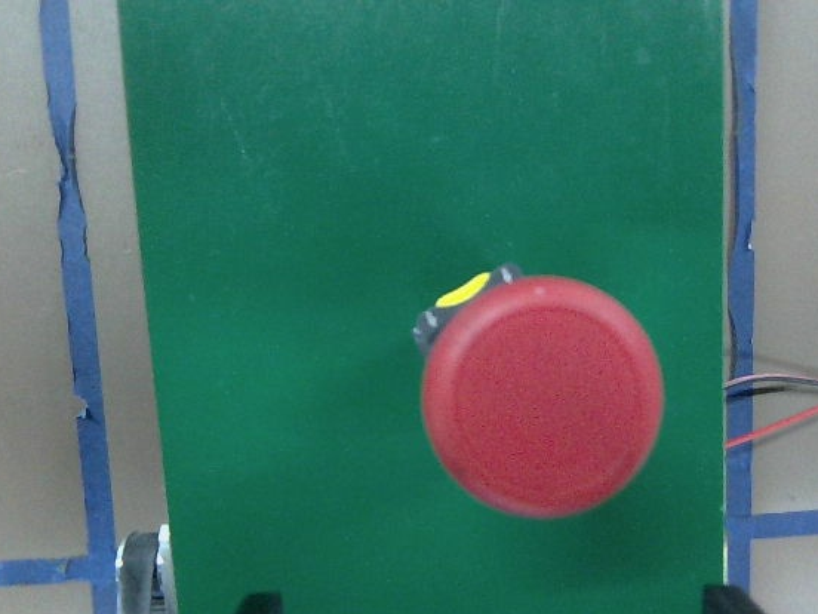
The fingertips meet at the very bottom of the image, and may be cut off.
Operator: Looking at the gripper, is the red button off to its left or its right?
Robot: Right
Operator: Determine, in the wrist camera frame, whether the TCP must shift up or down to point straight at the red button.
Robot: Up
